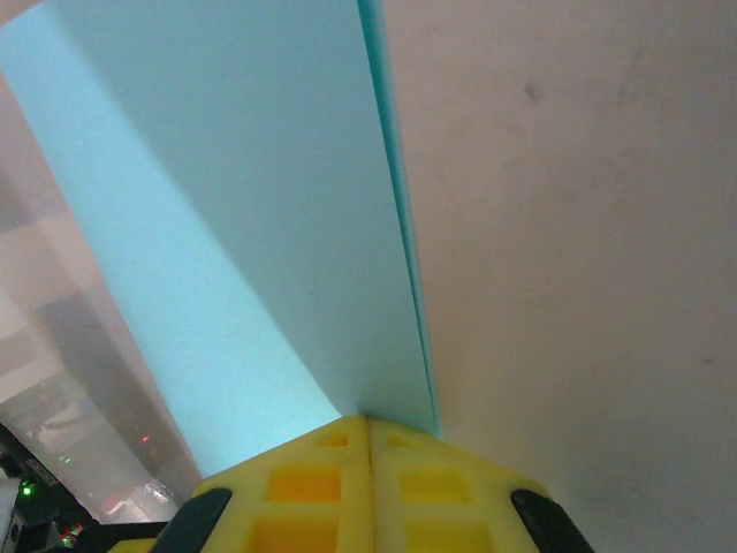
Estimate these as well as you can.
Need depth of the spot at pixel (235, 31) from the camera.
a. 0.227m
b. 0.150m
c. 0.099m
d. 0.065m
d.
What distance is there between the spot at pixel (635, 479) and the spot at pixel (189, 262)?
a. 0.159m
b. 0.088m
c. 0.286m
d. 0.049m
b.
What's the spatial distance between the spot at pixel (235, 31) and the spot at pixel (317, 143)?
0.020m
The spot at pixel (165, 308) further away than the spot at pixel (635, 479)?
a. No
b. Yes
b.
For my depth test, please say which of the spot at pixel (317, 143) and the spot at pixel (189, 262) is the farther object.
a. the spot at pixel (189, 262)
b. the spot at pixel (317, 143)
a.
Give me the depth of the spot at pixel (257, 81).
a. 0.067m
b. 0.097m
a.
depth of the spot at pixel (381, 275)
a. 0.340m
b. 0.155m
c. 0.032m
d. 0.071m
d.
